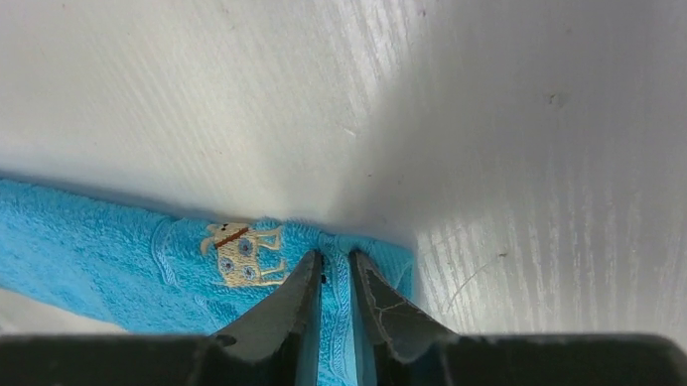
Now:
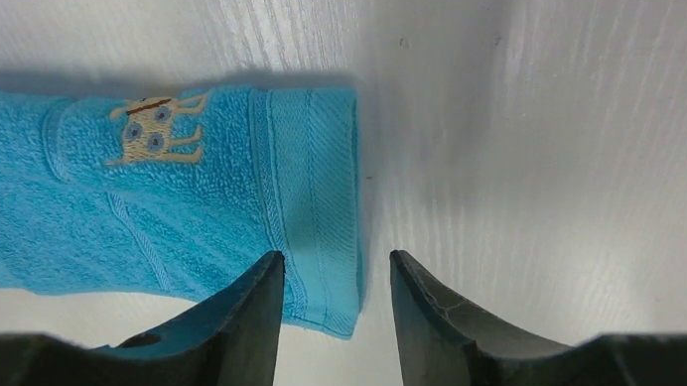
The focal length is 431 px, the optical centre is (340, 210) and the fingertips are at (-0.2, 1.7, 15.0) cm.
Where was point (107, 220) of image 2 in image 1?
[188, 301]
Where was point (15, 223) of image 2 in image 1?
[119, 285]
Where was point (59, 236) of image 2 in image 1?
[151, 302]
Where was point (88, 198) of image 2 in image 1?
[175, 285]
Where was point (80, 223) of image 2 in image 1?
[168, 298]
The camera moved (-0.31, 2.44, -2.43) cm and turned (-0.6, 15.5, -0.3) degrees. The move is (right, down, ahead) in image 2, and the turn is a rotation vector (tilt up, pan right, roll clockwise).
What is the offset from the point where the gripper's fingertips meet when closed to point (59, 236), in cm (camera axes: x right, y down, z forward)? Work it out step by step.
Same point in image 1: (151, 302)
Lens distortion: small
Without the rotation = (151, 302) rotated by (0.6, -15.5, 0.3) degrees = (-11, 312)
Parallax in y = 312 - 236 = 76 px
Pixels from centre = 312 - 210 = 102 px
Depth = (focal length × move down - pixels from centre × move ahead) / parallax = (431 × 2.44 - 102 × (-2.43)) / 76 = (1051.64 - (-247.86)) / 76 = 1299.5 / 76 = 17.1 cm
Right of the camera ≈ -11.3 cm
Down from the camera ≈ 1.1 cm
From the fingertips = (right, down, depth) - fingertips = (-11.3, 1.1, 17.1) - (-0.2, 1.7, 15.0) = (-11.1, -0.6, 2.1) cm
Between the fingers? no
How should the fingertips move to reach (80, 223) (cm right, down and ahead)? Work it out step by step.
Same point in image 1: (168, 298)
Lens distortion: small
Without the rotation = (168, 298) rotated by (0.6, -15.5, 0.3) degrees = (12, 306)
Parallax in y = 306 - 223 = 83 px
Pixels from centre = 306 - 210 = 96 px
Depth = (focal length × move down - pixels from centre × move ahead) / parallax = (431 × 2.44 - 96 × (-2.43)) / 83 = (1051.64 - (-233.28)) / 83 = 1284.92 / 83 = 15.5 cm
Right of the camera = (x - centre x) × depth / focal length = (80 - 340) × 15.5 / 431 = -9.4 cm
Down from the camera = (y - centre y) × depth / focal length = (223 - 210) × 15.5 / 431 = 0.5 cm
From the fingertips = (right, down, depth) - fingertips = (-9.4, 0.5, 15.5) - (-0.2, 1.7, 15.0) = (-9.2, -1.2, 0.5) cm
Between the fingers? no
